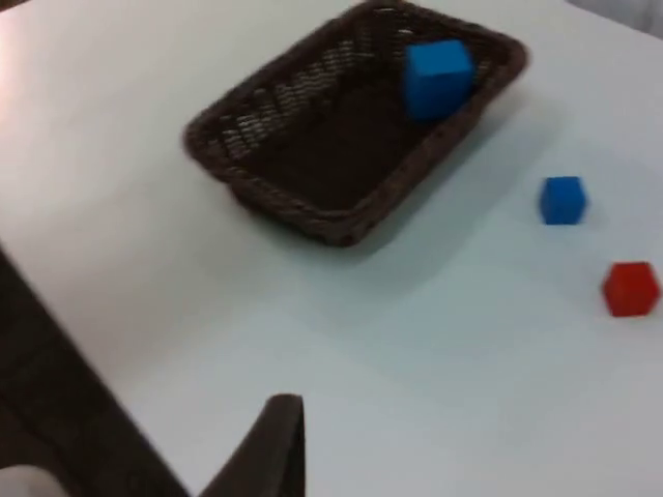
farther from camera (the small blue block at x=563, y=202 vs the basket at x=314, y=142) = basket
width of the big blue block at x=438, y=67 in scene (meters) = 0.06
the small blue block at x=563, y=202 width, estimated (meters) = 0.04
